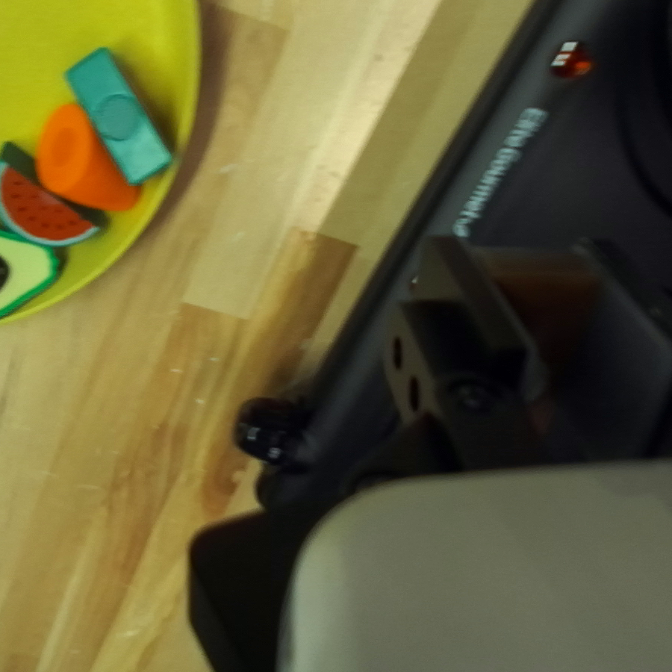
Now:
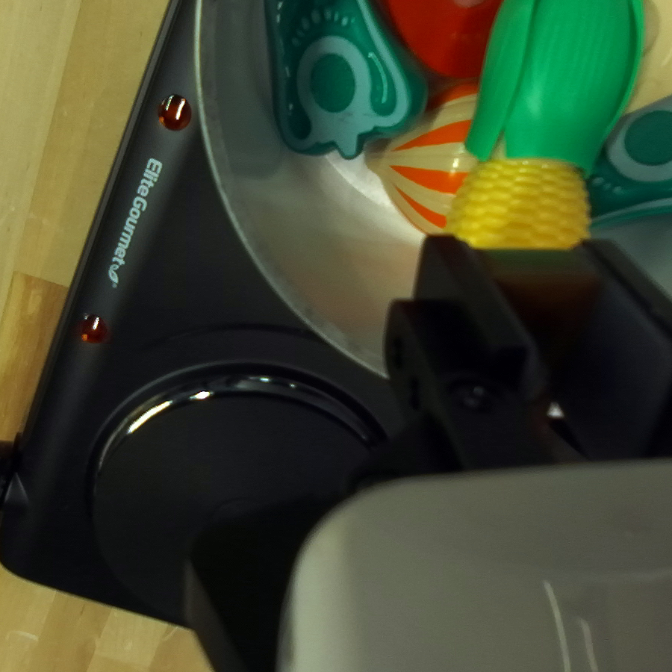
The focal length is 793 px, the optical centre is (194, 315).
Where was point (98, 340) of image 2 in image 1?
hidden
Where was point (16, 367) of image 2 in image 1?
[275, 324]
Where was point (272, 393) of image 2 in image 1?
hidden
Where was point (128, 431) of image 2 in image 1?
hidden
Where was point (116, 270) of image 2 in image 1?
[466, 224]
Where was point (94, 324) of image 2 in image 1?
hidden
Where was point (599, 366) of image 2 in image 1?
on the gripper
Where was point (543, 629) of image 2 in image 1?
on the gripper
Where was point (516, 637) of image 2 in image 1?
on the gripper
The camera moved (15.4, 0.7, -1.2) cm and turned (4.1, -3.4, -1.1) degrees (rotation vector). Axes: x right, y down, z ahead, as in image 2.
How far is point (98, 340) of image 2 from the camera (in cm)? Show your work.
In image 1: hidden, so can't triangulate
Depth by eye ≈ 32.5 cm
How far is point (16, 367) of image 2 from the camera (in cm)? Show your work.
In image 1: (275, 324)
Lens distortion: small
Without the rotation = (275, 324) rotated by (-4.1, 3.4, 1.1) degrees = (323, 383)
Disparity in x = 323 − 16 = 307 px
Pixels from centre = 323 − 194 = 129 px
Depth = (focal length × move right − pixels from centre × move ahead) ÷ disparity = (793 × 15.4 − 129 × (-1.2)) ÷ 307 = (12212.2 − (-154.8)) ÷ 307 = 12367 ÷ 307 = 40.3 cm
